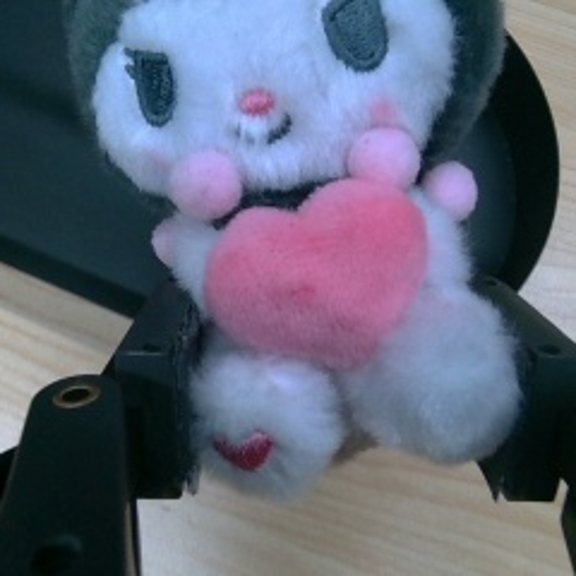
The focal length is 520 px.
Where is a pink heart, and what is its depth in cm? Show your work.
Pixel: (315, 270)
Edge pixels: (219, 242), (415, 289)
Apparent size = sqrt((415 - 219)^2 + (289 - 242)^2) = 202 px
Physical size ≈ 2.8 cm
Depth = focal length * physical size / apparent size = 520 * 2.8 / 202 = 7.2 cm
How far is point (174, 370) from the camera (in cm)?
7.6
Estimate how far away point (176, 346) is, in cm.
7.7
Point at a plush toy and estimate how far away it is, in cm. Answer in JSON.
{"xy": [284, 111], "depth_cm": 7.6}
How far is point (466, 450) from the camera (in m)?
0.070
